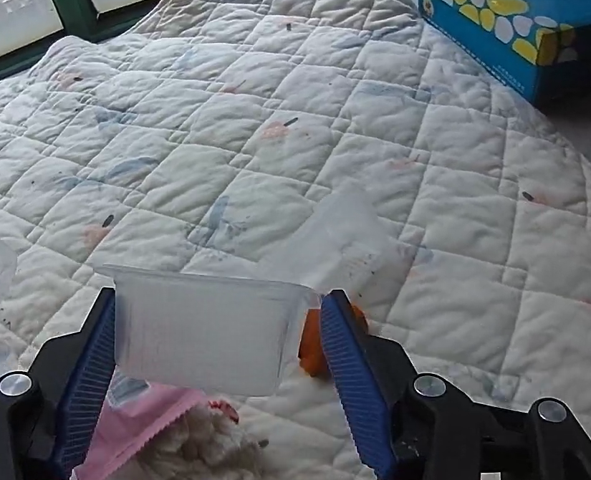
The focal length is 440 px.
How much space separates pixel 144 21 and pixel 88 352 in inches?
23.31

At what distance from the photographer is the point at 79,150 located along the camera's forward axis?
400mm

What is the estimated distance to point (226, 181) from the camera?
35.0 centimetres

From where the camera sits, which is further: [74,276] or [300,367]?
[74,276]

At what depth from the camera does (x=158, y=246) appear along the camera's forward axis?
1.044 feet

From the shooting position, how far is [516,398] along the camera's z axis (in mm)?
223

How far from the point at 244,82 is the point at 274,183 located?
15.0cm

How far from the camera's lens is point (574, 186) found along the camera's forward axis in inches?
11.85

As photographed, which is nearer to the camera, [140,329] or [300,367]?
[140,329]

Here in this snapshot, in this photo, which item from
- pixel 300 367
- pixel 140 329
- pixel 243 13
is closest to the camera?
pixel 140 329

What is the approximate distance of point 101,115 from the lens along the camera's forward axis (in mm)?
428

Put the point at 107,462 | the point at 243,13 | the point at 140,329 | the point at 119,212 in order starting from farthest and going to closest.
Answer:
the point at 243,13 → the point at 119,212 → the point at 107,462 → the point at 140,329

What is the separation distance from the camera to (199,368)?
12.1 centimetres

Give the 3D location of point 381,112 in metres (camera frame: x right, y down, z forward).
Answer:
(0.078, -0.109, 0.375)

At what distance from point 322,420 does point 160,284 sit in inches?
6.09

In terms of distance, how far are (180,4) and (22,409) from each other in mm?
588

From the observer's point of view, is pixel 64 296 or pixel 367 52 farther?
pixel 367 52

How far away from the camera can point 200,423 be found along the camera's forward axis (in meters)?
0.191

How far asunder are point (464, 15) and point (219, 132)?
0.918ft

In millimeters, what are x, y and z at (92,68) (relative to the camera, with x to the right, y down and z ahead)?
(-246, -210, 474)

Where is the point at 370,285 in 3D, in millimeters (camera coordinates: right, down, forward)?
(49, 29, 281)

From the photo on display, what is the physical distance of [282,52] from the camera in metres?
0.460

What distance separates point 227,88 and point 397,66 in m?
0.177
